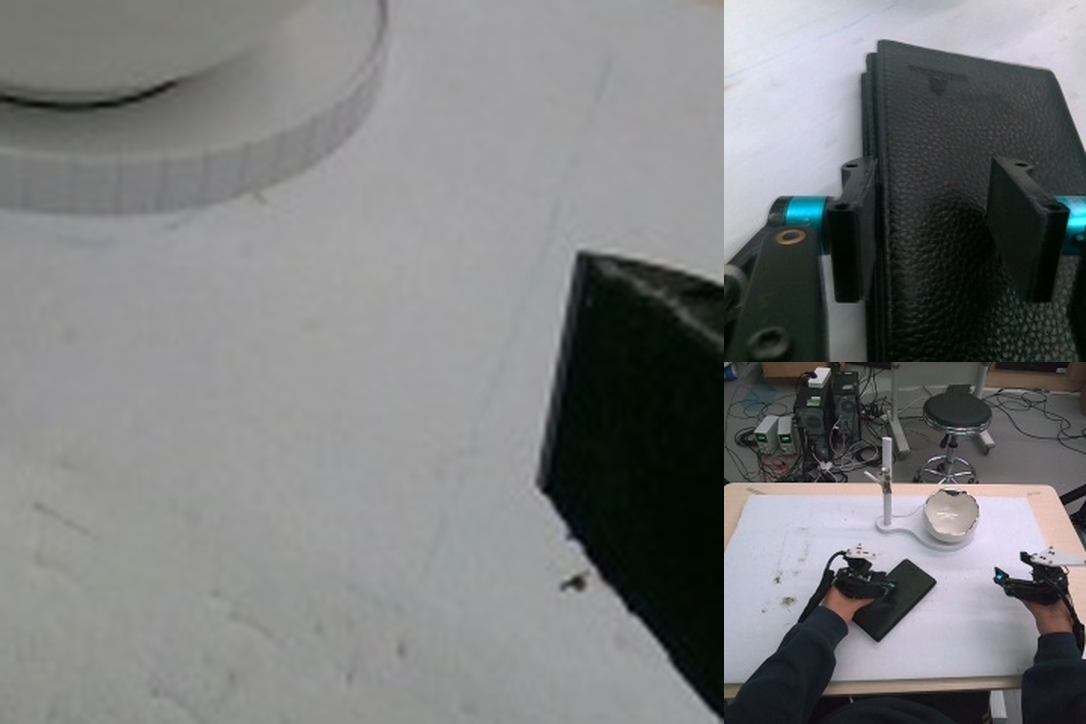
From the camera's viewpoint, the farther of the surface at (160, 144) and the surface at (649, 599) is the surface at (160, 144).
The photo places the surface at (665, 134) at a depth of 12.4 inches.
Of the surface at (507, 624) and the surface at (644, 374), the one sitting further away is the surface at (507, 624).
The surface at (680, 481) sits 4.0 inches from the camera.
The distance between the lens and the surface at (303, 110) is 10.5 inches.
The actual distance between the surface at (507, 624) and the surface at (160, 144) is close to 4.9 inches.
